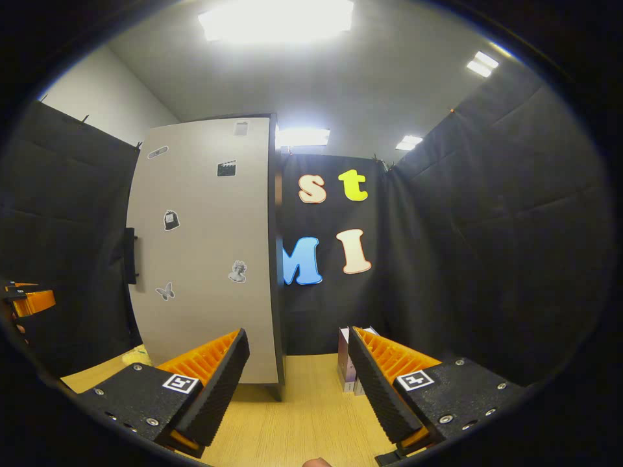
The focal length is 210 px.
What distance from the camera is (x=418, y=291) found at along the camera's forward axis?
0.919 m

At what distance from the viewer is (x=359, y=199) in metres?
1.329

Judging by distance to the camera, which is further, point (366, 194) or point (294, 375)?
point (366, 194)

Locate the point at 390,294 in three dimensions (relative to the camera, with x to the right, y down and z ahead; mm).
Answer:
(444, 379, 1045)

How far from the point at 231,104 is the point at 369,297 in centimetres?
260.2

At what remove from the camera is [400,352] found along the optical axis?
0.096 m

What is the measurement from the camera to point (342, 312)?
105.1 centimetres

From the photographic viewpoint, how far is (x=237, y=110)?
6.598ft

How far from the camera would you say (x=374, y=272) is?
1.135 metres

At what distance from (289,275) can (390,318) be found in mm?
634

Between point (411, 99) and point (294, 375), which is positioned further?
point (411, 99)

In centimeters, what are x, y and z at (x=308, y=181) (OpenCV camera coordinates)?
(-1.6, -38.2, 132.0)

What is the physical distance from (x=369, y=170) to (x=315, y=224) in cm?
64.9

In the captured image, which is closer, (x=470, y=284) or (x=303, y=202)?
(x=470, y=284)

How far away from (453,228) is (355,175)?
32.82 inches

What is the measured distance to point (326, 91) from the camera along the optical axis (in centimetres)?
172.9

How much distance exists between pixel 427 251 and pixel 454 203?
0.308 metres

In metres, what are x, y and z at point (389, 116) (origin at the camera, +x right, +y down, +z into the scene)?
(1.003, -1.649, 2.075)

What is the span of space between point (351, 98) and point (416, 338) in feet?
8.171

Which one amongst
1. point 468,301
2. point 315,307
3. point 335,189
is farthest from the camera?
point 335,189

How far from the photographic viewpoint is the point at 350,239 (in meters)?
1.211

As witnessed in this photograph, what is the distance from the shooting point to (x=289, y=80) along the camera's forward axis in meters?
1.560

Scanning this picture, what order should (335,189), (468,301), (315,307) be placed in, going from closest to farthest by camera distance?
(468,301)
(315,307)
(335,189)
